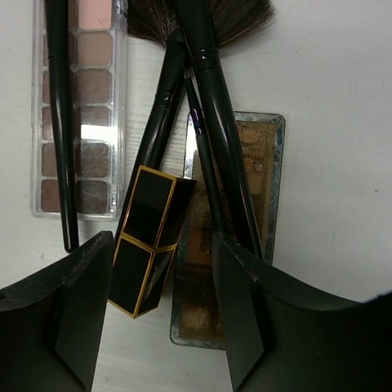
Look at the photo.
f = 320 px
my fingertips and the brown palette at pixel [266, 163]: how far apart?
7.1cm
